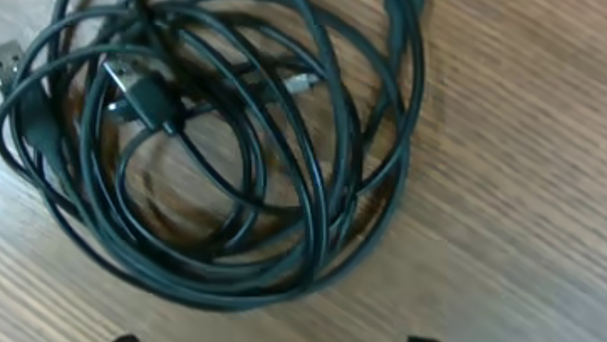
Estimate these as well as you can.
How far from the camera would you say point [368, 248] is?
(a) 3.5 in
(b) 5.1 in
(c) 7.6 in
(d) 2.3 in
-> c
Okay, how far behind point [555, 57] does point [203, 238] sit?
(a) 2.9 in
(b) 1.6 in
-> b
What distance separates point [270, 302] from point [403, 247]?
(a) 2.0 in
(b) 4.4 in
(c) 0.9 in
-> a
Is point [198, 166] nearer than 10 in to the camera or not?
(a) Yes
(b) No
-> a
